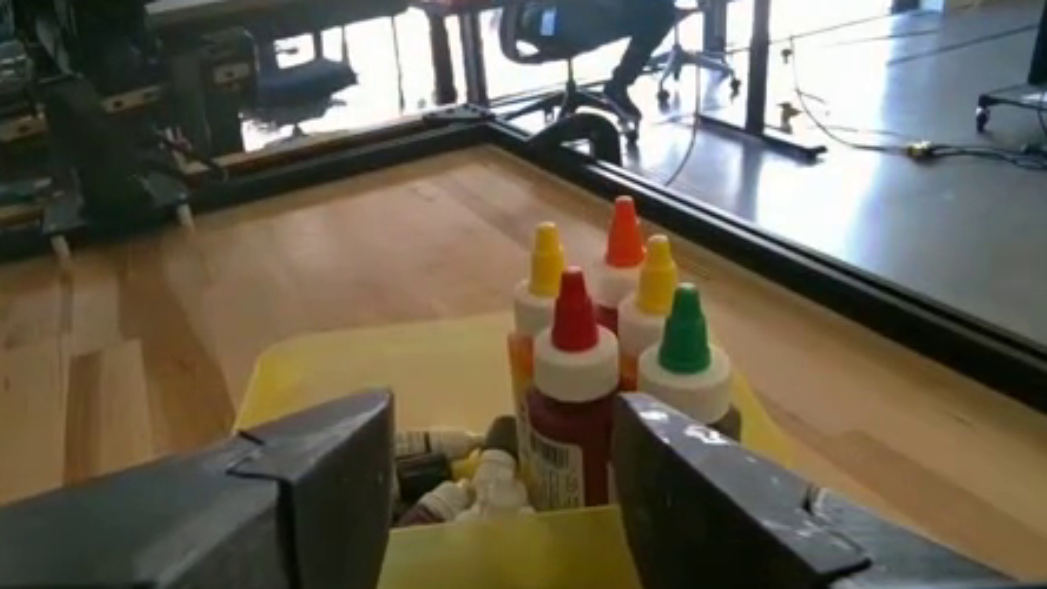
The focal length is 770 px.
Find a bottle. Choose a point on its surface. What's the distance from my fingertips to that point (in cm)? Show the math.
Where the fingertips would meet: pixel (515, 422), depth ≈ 10.9 cm
Bottle: pixel (576, 352), depth ≈ 24.3 cm
Forward = object depth − fingertip depth = 24.3 − 10.9 = 13.4 cm
Right of the fingertips ≈ 3.2 cm
Down from the fingertips ≈ 0.0 cm
Straight-line distance = √(forward² + right² + down²) = √(13.4² + 3.2² + 0.0²) = 13.8 cm
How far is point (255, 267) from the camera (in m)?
0.587
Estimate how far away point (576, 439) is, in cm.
24.4
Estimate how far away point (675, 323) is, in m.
0.216
